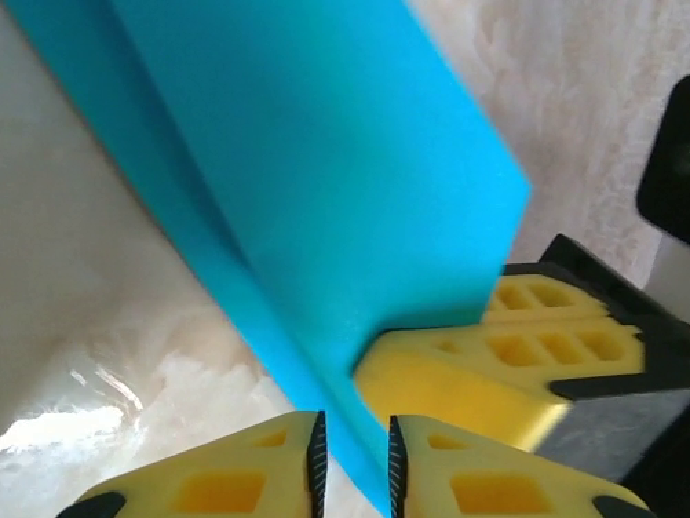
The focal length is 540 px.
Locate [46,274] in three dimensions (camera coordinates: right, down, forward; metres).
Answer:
(-0.047, 0.002, 0.085)

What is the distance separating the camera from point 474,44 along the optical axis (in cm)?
16.7

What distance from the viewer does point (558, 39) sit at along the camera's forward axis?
0.217 m

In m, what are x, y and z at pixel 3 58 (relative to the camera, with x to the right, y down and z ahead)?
(-0.046, -0.027, 0.072)

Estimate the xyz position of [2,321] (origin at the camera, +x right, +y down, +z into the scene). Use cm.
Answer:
(-5.2, 0.9, 8.2)

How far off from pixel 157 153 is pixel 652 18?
1.130 feet

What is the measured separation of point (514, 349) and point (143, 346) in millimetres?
77

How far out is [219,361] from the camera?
4.72 inches

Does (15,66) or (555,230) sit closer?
(15,66)

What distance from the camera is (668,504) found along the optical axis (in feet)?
0.434

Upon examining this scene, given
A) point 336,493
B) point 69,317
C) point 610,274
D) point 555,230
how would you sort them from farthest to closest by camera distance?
point 555,230 > point 336,493 > point 610,274 > point 69,317

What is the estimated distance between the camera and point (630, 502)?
0.210 feet

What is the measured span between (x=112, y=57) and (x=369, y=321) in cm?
7.1

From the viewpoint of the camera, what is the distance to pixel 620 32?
0.916ft

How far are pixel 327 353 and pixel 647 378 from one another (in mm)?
69

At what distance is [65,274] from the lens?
0.088 metres

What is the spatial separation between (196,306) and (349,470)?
82 mm

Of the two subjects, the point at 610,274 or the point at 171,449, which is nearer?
the point at 171,449

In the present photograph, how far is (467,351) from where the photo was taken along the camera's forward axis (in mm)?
113

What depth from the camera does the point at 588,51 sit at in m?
0.250

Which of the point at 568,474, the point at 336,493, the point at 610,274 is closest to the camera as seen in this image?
the point at 568,474

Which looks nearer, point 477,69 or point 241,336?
point 241,336

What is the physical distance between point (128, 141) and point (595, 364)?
0.102m
